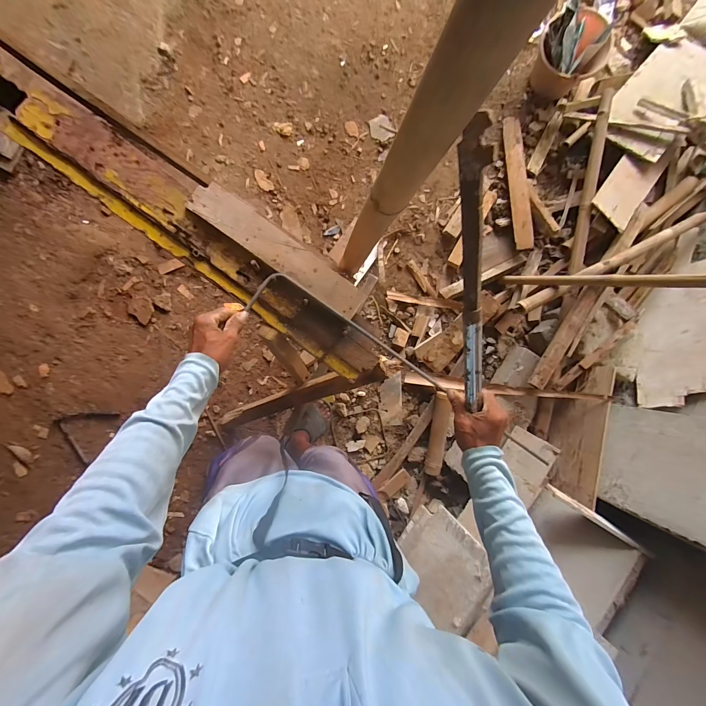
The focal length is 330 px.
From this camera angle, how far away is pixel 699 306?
4.164 ft

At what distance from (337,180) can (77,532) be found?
142.7 centimetres

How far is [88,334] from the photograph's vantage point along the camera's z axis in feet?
4.063

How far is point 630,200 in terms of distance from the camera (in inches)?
51.82

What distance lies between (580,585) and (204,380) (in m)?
1.367

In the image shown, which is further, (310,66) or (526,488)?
(310,66)

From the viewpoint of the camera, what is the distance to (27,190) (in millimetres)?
1180

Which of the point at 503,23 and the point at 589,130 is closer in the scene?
the point at 503,23

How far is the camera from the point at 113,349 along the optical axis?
126.4 centimetres

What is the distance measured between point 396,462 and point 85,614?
1.261 metres

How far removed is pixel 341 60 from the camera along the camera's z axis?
138.5cm

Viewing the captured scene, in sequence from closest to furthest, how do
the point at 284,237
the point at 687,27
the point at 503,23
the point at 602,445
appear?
the point at 503,23
the point at 284,237
the point at 602,445
the point at 687,27

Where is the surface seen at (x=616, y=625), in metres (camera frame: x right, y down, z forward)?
(0.868, 0.898, 1.096)

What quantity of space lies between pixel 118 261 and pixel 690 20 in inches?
104.42

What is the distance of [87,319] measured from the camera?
1.232 meters

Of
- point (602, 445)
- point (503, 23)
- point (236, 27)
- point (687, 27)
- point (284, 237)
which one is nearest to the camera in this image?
point (503, 23)

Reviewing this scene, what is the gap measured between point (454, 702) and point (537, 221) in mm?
1562

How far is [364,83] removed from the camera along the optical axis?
139.4 cm

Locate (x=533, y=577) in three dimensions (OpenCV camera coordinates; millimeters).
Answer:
(220, 275, 406)

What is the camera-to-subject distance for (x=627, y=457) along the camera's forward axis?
3.933 feet

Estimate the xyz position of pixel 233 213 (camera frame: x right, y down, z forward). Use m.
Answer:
(-0.200, -0.233, 0.556)

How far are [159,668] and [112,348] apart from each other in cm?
134.5
